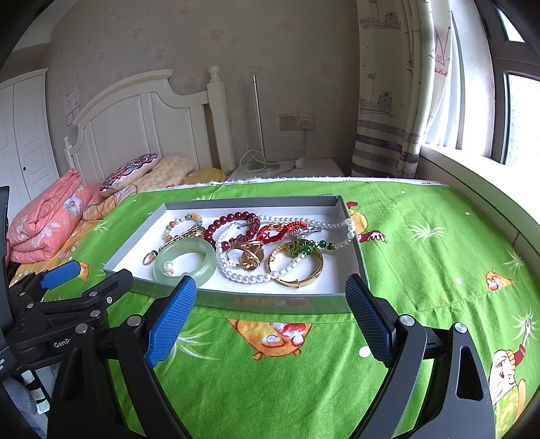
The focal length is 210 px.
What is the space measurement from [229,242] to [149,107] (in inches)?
44.96

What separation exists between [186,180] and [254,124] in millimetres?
441

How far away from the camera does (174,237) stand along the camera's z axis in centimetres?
26.5

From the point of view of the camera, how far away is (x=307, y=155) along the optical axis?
1.036 meters

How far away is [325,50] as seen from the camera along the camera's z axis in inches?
28.35

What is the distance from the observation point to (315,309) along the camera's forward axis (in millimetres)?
161

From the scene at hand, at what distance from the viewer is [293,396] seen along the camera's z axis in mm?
108

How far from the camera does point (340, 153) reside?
3.319ft

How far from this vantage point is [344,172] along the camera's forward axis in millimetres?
1001

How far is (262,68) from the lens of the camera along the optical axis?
0.808 m

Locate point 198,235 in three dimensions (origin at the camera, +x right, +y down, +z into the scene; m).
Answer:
(-0.099, 0.016, 0.271)

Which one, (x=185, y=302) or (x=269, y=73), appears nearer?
(x=185, y=302)

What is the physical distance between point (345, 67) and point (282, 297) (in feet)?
3.515

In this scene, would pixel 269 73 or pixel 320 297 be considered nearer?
pixel 320 297

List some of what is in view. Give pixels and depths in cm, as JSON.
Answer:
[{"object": "box", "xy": [354, 243], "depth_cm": 20.3}]

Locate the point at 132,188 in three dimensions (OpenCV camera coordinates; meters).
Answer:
(-0.607, -0.151, 0.757)

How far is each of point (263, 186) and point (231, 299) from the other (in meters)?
0.277

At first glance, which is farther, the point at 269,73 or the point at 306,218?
the point at 269,73
